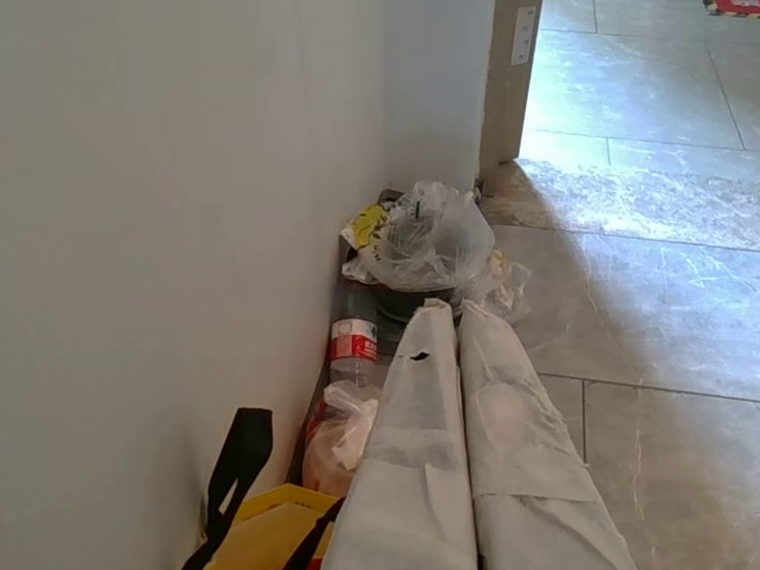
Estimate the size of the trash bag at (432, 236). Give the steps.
True size ≈ 20.9 cm
Edge pixels: (345, 239), (494, 235)
Apparent size = √((494 − 345)² + (239 − 235)²) = 149 px
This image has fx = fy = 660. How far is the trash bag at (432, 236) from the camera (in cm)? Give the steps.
Depth = focal length × true size ÷ apparent size = 660 × 20.9 ÷ 149 = 92.6 cm
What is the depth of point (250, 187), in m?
0.573
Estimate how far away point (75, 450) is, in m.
0.364
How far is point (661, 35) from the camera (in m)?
1.955
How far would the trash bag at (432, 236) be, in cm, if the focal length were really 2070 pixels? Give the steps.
Depth = focal length × true size ÷ apparent size = 2070 × 20.9 ÷ 149 = 290.4 cm
